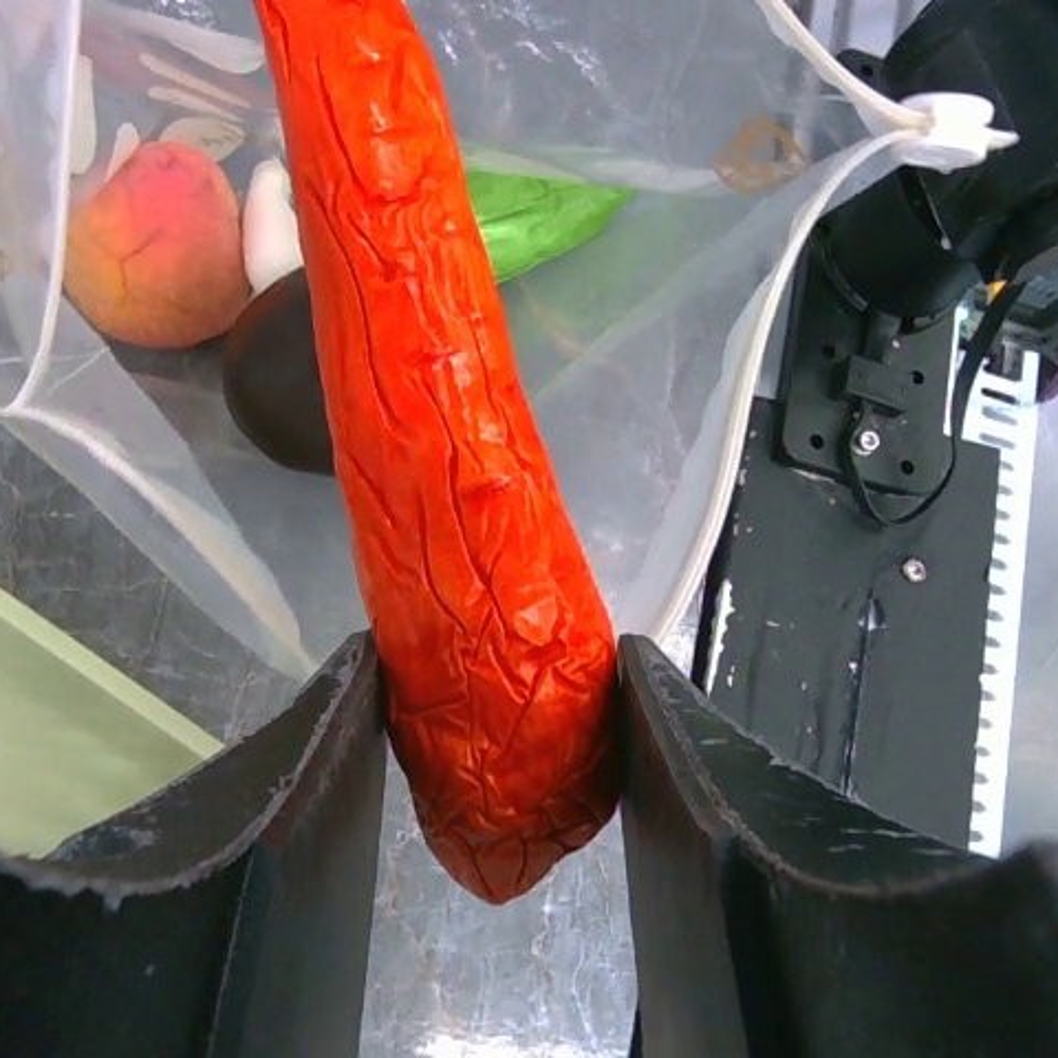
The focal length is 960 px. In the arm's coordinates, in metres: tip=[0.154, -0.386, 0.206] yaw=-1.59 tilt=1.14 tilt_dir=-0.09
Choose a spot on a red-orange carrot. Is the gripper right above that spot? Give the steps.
Red-orange carrot: pixel (492, 629)
Going straight down, the gripper lands at: (505, 650)
Offset right in the picture ≈ -0.006 m
Offset up in the picture ≈ -0.001 m
Picture right, in the arm's axes = (cos(yaw), sin(yaw)) = (cos(-1.59), sin(-1.59)) = (-0.019, -1.000)
Picture up, in the arm's axes = (-sin(yaw), cos(yaw)) = (1.000, -0.019)
Move = offset right * picture right + offset up * picture up = -0.006 * (-0.019, -1.000) + (-0.001) * (1.000, -0.019) = (-0.001, 0.006) m
Goal = tip + move = (0.154, -0.386) + (-0.001, 0.006) = (0.153, -0.380) m
Distance to move = sqrt((-0.001)^2 + 0.006^2) = 0.006 m
Lined up (within 0.02 m)? 0.006 < 0.02, so yes
